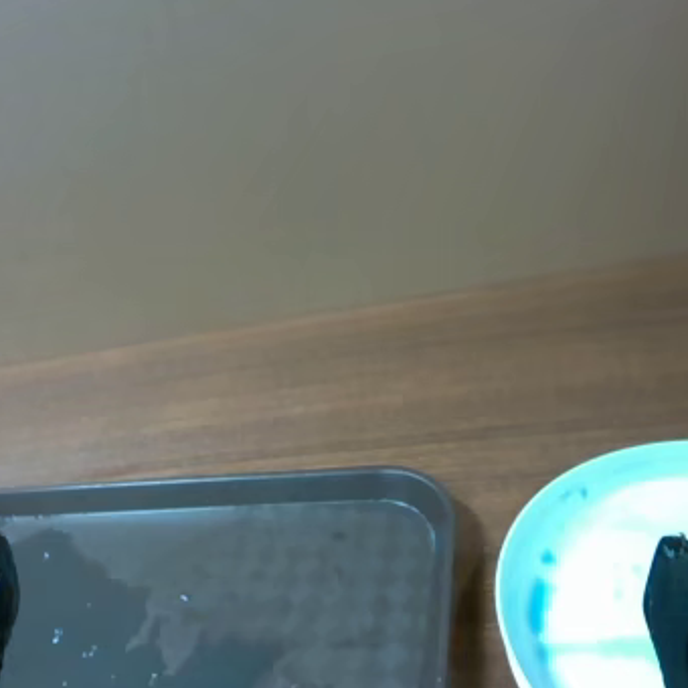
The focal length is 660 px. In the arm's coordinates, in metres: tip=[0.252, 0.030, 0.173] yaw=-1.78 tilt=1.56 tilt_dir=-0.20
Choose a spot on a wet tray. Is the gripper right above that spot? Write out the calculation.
Wet tray: pixel (253, 583)
Where the gripper would land: below the image
Offset right in the image ≈ -0.090 m
Offset up in the image ≈ 0.183 m
Image right, in the arm's axes = (cos(yaw), sin(yaw)) = (cos(-1.78), sin(-1.78)) = (-0.208, -0.978)
Image up, in the arm's axes = (-sin(yaw), cos(yaw)) = (0.978, -0.208)
Move = offset right × image right + offset up × image up = -0.090 × (-0.208, -0.978) + 0.183 × (0.978, -0.208) = (0.198, 0.050) m
Goal = tip + move = (0.252, 0.030) + (0.198, 0.050) = (0.450, 0.080) m
Distance to move = √(0.198² + 0.050²) = 0.204 m
Lined up (within 0.02 m)? 0.204 ≥ 0.02, so no
